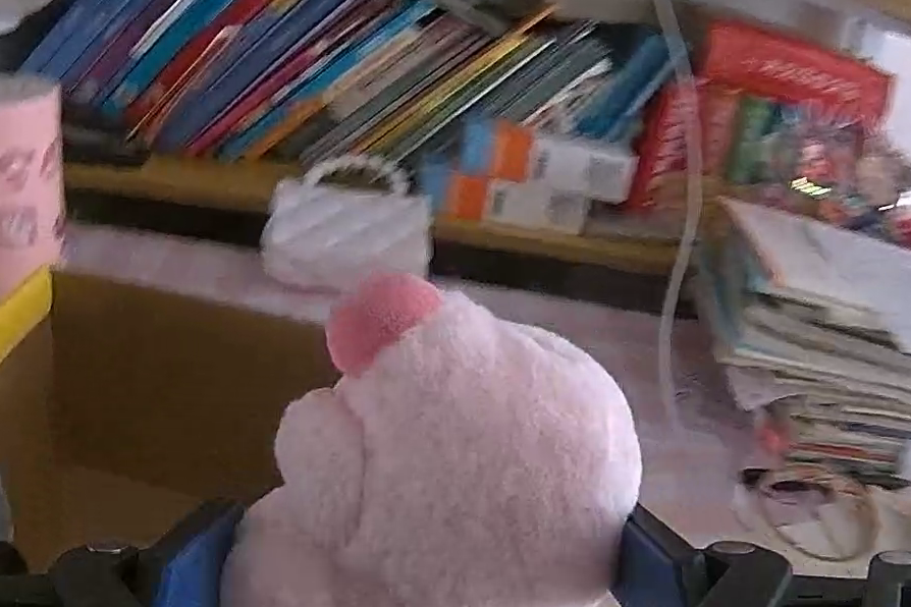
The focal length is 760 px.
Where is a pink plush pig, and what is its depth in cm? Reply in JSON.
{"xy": [435, 543], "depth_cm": 11.4}
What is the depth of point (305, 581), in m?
0.12
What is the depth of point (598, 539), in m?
0.12
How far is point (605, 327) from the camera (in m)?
0.61
